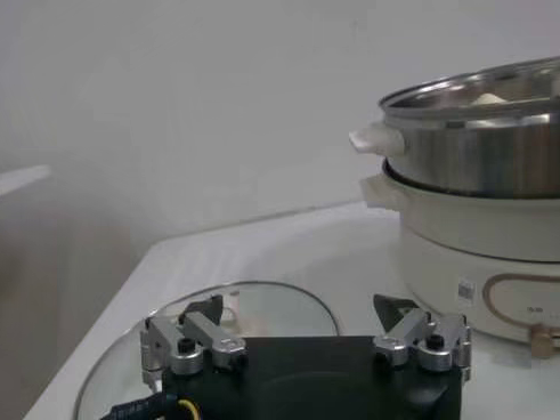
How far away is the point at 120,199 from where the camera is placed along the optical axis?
0.759 metres

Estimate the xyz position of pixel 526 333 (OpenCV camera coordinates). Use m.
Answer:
(0.210, 0.105, 0.316)

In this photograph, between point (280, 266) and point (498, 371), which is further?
point (280, 266)

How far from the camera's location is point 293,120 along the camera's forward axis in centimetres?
70.5

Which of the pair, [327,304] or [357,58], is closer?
[327,304]

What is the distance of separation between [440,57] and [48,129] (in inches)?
29.10

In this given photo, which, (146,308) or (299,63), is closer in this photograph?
(146,308)

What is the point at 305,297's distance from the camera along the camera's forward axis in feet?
1.559

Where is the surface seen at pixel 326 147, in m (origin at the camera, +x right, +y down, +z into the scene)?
(0.090, -0.119, 0.723)

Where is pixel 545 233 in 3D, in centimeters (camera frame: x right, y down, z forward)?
(20.0, 1.8, 28.0)

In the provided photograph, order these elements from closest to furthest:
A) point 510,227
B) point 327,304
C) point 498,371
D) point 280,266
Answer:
point 510,227, point 498,371, point 327,304, point 280,266

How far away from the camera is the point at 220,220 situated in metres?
0.775

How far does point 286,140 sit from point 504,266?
48.1 centimetres

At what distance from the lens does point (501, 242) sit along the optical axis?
0.302 m

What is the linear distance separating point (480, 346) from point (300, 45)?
0.543 meters

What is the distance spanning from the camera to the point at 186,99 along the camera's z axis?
0.692 metres

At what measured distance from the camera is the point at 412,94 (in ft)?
1.534

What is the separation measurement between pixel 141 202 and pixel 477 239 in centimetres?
63.3

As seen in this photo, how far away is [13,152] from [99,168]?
16.8cm

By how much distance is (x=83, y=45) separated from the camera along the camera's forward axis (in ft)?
2.156

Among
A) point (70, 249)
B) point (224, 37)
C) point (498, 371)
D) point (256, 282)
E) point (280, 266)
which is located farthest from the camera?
point (70, 249)

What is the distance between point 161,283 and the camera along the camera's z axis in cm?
60.0

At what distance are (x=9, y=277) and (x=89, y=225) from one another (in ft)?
0.780
